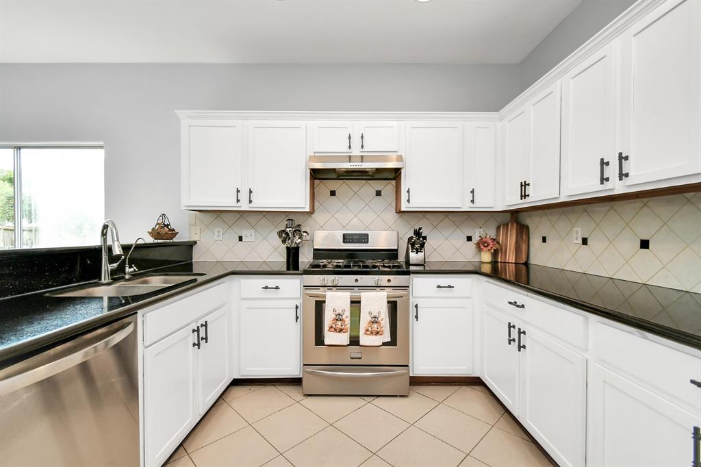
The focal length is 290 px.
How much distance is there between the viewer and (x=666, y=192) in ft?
4.34

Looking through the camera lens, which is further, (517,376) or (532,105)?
(532,105)

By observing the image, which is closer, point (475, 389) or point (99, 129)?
point (475, 389)

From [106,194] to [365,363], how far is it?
118 inches

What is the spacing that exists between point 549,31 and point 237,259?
10.9 feet

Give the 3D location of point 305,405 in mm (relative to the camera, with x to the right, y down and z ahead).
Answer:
(-316, 1208, 2072)

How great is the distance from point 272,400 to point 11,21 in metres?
3.60

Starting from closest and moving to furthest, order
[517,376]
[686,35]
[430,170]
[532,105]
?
1. [686,35]
2. [517,376]
3. [532,105]
4. [430,170]

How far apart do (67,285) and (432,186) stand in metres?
2.51

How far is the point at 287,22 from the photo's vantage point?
7.57 ft

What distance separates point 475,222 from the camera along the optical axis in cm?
283

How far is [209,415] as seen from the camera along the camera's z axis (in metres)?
1.94

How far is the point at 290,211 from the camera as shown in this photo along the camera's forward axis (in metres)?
2.56

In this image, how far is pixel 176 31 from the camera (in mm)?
2453

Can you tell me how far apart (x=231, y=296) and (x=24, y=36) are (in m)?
2.90

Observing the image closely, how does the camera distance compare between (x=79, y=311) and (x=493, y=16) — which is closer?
(x=79, y=311)

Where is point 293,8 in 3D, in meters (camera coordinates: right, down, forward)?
(-0.42, -1.64, 2.15)

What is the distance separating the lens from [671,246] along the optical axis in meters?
1.43

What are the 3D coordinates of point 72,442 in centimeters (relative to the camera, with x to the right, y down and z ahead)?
(-91, 68, 96)

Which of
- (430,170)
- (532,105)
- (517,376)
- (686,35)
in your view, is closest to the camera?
(686,35)

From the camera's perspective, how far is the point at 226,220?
2.84m

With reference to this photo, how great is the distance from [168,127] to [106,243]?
5.80ft

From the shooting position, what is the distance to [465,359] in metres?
2.27
